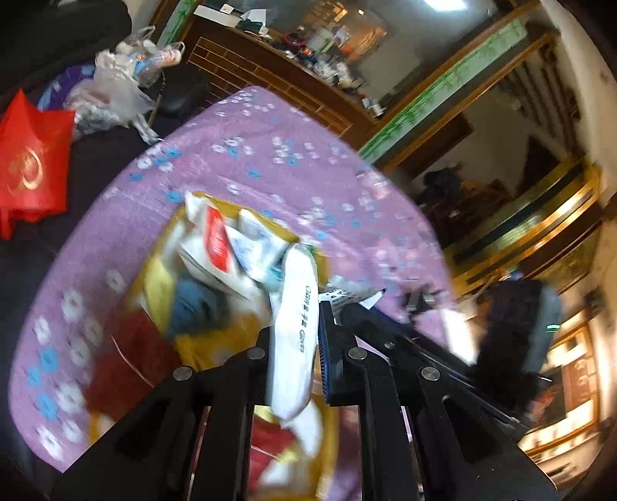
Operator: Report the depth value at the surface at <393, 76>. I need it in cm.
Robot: 103.7
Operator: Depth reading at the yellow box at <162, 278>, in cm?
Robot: 17.7
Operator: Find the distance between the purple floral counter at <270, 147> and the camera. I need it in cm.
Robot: 44.6
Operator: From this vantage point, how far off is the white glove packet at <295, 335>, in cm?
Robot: 9.2
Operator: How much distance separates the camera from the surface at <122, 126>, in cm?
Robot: 56.8
